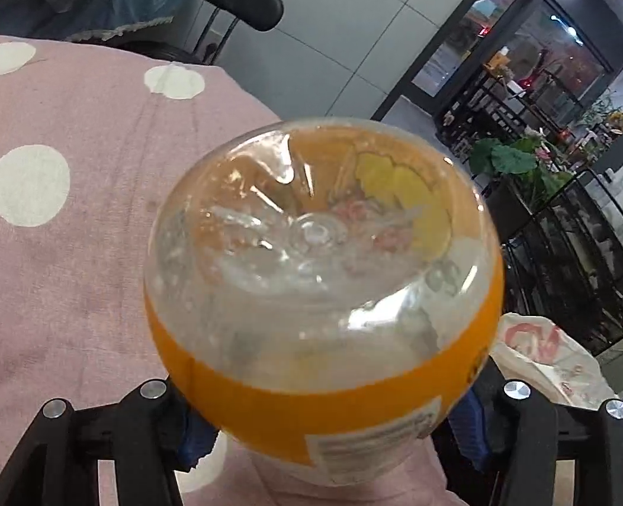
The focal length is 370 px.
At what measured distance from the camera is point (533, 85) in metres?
3.47

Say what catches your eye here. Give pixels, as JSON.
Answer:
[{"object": "pink dotted bedspread", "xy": [12, 245]}]

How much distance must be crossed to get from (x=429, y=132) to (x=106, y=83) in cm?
384.8

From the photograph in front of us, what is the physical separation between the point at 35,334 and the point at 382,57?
1.21 m

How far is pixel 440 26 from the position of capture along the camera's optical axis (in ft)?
3.13

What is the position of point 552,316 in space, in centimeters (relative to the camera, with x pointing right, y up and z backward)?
(72.1, -20.7, -91.6)

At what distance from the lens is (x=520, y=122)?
3.52 m

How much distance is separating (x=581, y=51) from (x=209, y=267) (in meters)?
5.03

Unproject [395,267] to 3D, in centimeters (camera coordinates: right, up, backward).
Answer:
(1.4, -0.3, -6.1)

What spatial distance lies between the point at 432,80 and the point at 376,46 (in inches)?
132.63

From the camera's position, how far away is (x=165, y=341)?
0.227 feet

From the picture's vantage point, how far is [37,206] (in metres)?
0.20

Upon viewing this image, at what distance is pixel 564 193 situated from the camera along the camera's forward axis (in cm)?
105.8

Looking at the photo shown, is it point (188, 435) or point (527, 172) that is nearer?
point (188, 435)

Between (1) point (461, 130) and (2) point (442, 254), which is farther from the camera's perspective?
(1) point (461, 130)

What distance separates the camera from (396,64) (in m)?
1.07

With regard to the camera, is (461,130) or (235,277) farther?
(461,130)

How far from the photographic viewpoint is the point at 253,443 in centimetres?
7.0
